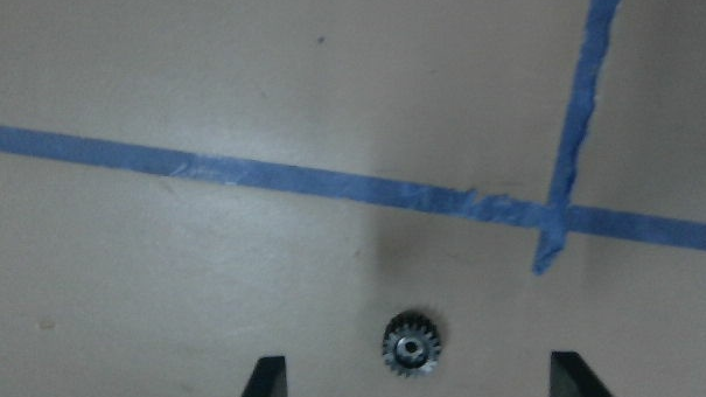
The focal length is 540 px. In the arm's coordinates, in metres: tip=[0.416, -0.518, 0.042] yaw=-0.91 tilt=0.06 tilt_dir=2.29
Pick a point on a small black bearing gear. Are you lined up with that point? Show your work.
Small black bearing gear: pixel (411, 335)
Spot straight below the gripper: (415, 323)
Offset right in the picture ≈ -0.002 m
Offset up in the picture ≈ -0.004 m
Picture right, in the arm's axes = (cos(yaw), sin(yaw)) = (cos(-0.91), sin(-0.91)) = (0.614, -0.790)
Picture up, in the arm's axes = (-sin(yaw), cos(yaw)) = (0.790, 0.614)
Move = offset right × picture right + offset up × picture up = -0.002 × (0.614, -0.790) + (-0.004) × (0.790, 0.614) = (-0.004, -0.001) m
New position = tip + move = (0.416, -0.518) + (-0.004, -0.001) = (0.412, -0.519) m
Length of the move = √((-0.004)² + (-0.001)²) = 0.004 m
Lined up (within 0.02 m)? 0.004 < 0.02, so yes
